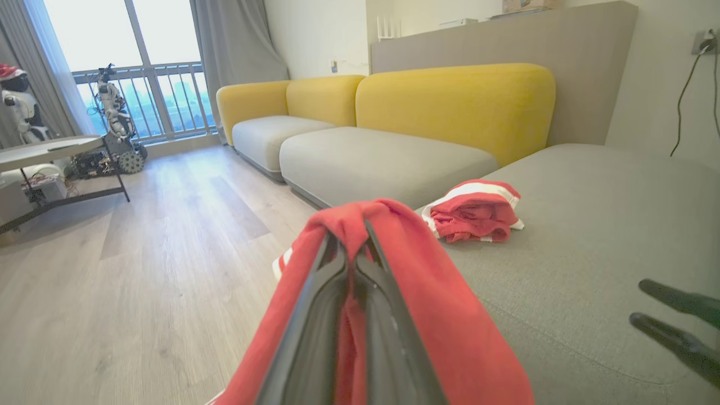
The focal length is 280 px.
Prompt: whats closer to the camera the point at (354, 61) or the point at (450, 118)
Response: the point at (450, 118)

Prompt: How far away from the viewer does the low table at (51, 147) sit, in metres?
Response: 1.48 m

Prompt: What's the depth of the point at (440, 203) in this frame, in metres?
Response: 0.54 m

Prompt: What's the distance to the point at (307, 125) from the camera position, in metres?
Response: 1.96 m

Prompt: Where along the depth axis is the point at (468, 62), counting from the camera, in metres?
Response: 1.48 m

